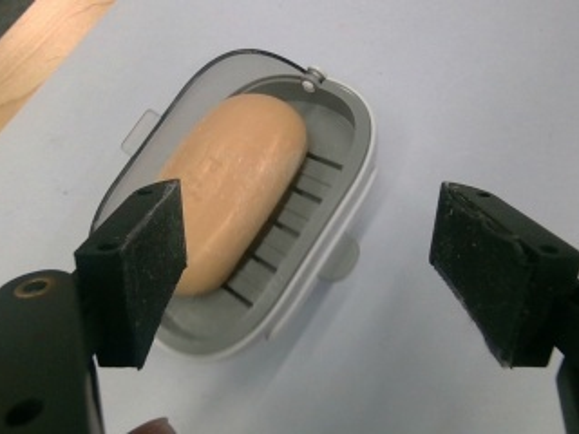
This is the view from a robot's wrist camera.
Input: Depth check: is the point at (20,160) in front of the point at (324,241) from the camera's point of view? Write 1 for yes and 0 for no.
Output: 0
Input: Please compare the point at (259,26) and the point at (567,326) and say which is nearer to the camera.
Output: point at (567,326)
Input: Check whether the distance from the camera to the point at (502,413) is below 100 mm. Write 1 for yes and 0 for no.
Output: 0
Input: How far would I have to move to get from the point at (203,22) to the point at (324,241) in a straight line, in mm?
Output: 155
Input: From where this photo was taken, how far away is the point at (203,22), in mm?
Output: 230
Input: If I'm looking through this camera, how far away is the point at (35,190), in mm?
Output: 215
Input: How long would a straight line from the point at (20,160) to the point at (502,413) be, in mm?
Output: 286
